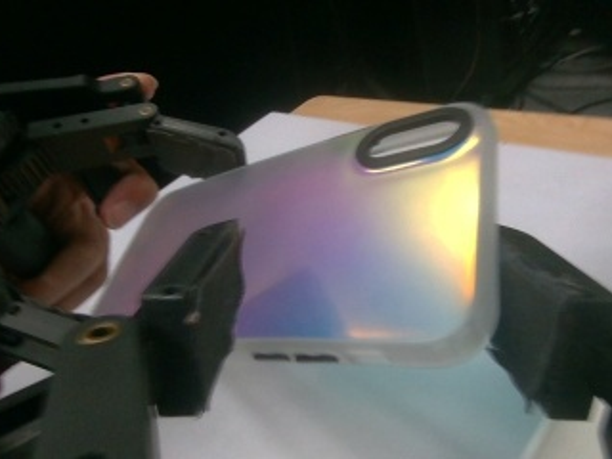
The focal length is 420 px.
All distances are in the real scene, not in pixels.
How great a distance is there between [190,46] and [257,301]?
1.30m

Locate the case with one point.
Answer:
(360, 220)

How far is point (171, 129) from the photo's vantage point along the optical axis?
163 mm

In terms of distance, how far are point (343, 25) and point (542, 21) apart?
0.84 m

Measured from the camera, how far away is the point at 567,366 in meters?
0.07

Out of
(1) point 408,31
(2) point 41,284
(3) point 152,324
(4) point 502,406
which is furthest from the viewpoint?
(1) point 408,31

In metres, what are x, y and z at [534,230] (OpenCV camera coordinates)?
(0.179, 0.001, 0.321)

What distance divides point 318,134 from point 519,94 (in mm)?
1455

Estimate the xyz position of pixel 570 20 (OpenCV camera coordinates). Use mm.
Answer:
(1164, -920, 1782)

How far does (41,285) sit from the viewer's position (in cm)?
18.8

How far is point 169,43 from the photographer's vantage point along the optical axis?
118.0cm

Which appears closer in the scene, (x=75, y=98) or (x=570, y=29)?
(x=75, y=98)

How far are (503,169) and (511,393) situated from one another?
0.736ft

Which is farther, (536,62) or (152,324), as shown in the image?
(536,62)

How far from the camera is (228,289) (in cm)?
8.7

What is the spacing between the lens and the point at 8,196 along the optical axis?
16.2 centimetres

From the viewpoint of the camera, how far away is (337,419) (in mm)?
262

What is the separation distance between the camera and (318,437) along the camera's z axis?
25.8 centimetres
